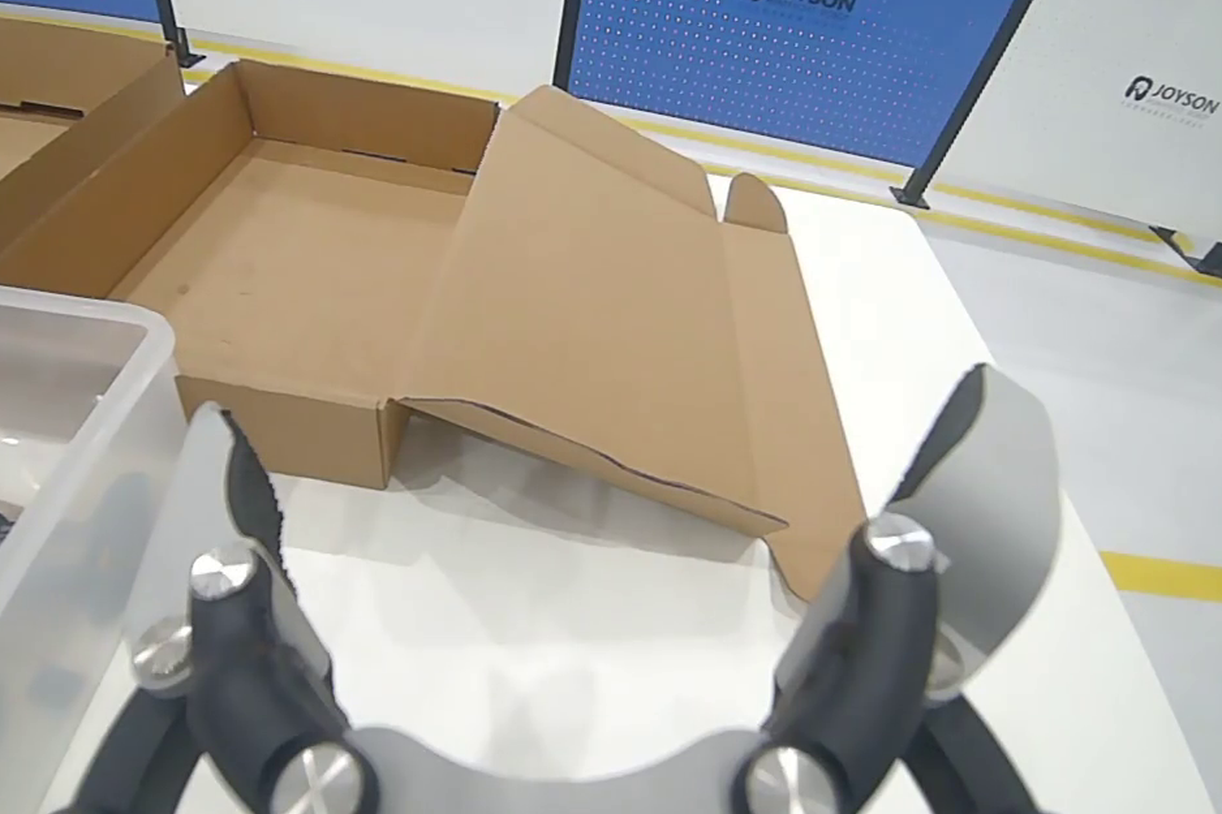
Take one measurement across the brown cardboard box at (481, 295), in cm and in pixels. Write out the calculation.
True size ≈ 48.3 cm
Opposite edges: (67, 196), (828, 378)
Apparent size = √((828 - 67)² + (378 - 196)²) = 782 px
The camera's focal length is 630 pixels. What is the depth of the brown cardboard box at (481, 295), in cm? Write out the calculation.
Distance from the camera = focal length × true size / apparent size = 630 × 48.3 / 782 = 38.9 cm
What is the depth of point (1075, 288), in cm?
213.2
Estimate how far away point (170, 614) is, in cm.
8.1
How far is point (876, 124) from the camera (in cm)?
235.9
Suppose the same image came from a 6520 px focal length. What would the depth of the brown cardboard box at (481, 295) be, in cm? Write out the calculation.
Distance from the camera = focal length × true size / apparent size = 6520 × 48.3 / 782 = 402.7 cm
